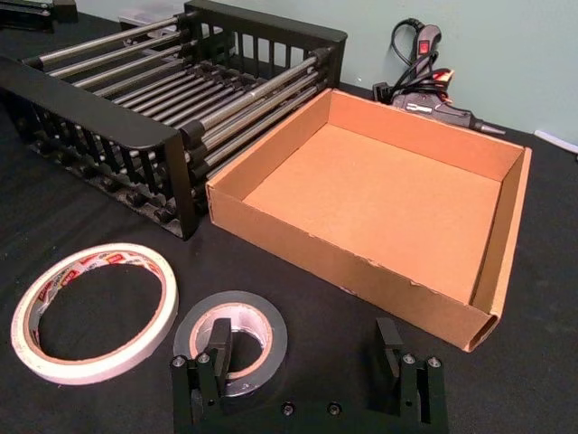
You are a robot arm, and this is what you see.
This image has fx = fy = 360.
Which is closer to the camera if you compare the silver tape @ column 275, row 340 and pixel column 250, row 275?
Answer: It looks like the silver tape @ column 275, row 340 is nearer.
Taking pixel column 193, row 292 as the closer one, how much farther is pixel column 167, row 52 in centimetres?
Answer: Around 19.0 cm deeper.
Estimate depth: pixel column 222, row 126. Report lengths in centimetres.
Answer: The depth is 26.7 cm.
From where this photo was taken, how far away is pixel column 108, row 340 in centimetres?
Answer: It's about 20.8 cm away.
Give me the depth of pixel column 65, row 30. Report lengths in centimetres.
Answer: It's roughly 60.7 cm from the lens.
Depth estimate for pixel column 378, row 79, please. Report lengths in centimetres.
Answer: 46.2 cm, roughly.
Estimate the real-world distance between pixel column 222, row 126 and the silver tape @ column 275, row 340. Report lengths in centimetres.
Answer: It's about 16.1 cm.
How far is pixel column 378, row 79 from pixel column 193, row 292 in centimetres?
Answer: roughly 37.1 cm
